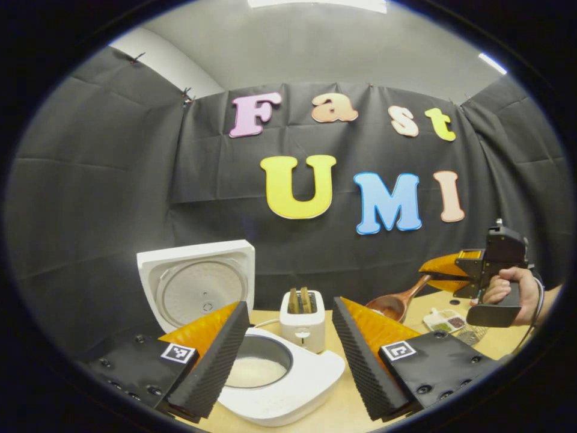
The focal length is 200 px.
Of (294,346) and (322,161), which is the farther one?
(322,161)

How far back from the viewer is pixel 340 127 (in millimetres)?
882

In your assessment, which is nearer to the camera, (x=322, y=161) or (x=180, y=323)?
(x=180, y=323)

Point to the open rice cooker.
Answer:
(274, 373)

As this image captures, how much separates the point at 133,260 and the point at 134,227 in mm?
177

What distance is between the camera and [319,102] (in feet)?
2.958

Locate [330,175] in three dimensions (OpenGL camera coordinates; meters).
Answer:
(0.201, 0.219, -0.877)

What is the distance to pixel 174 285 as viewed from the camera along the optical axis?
0.304 metres

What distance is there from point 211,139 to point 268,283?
0.944 metres

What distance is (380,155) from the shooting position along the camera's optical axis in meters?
0.849

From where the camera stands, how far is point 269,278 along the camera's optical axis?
0.889 meters

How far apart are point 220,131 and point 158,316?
104.8cm

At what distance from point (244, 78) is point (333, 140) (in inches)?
94.06

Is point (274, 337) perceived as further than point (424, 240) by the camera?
No

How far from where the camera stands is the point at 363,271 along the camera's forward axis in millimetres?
846

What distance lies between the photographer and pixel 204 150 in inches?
37.46

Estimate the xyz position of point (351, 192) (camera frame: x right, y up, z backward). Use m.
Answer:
(0.296, 0.131, -0.864)

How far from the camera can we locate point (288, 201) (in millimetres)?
892
